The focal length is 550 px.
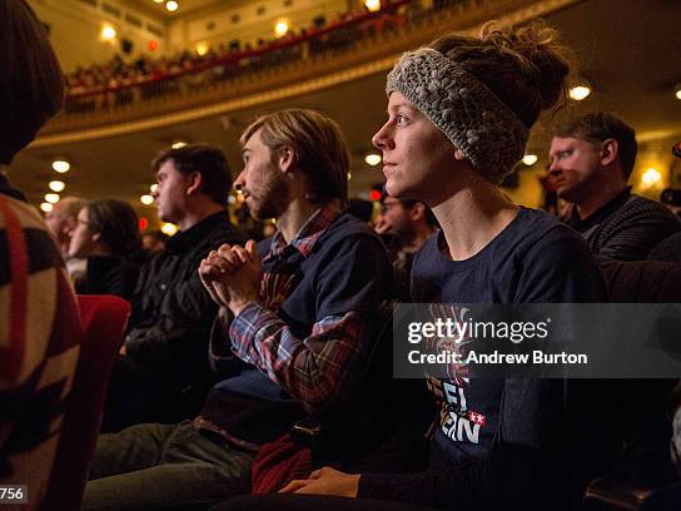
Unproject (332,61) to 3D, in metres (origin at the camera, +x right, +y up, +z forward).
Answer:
(-0.13, 3.02, 8.57)

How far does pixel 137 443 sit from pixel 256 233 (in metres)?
3.27

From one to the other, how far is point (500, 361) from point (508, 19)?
642 centimetres

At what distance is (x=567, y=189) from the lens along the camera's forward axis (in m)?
2.76

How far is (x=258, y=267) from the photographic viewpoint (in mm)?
1509

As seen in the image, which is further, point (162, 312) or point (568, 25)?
point (568, 25)

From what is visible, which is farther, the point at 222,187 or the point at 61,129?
the point at 61,129

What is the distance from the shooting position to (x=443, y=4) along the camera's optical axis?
309 inches

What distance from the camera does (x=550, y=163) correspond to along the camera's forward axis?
2824 millimetres

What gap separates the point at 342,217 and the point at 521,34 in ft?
2.26

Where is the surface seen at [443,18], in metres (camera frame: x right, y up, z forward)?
(1.46, 3.35, 7.80)

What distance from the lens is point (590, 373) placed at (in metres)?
0.96

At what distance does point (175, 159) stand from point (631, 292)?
2054 mm

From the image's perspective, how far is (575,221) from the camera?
2949 millimetres

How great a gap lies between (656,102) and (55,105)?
29.5 feet

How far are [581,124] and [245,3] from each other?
16.3 meters

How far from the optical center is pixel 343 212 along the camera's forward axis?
1757 millimetres

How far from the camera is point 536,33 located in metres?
1.32

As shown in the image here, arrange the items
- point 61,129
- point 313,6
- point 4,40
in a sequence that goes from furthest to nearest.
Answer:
point 313,6 → point 61,129 → point 4,40

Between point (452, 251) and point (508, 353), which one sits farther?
point (452, 251)

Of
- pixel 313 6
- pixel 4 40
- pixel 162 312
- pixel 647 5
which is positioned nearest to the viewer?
pixel 4 40

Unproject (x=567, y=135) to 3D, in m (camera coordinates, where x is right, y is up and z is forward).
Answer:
(1.14, 0.60, 2.79)

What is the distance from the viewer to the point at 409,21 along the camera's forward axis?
805 centimetres
